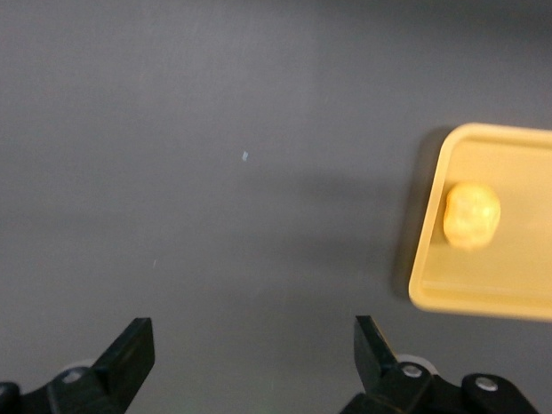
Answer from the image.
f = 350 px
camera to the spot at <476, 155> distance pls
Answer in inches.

Maybe 17.7 in.

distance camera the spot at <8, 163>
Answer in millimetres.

Close to 471 mm.

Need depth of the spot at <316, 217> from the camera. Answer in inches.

It's about 19.1 in away.

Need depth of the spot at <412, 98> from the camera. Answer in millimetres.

Maybe 436 mm.

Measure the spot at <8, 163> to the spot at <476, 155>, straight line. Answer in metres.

Estimated: 0.633 m.

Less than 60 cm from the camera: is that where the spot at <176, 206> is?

Yep.

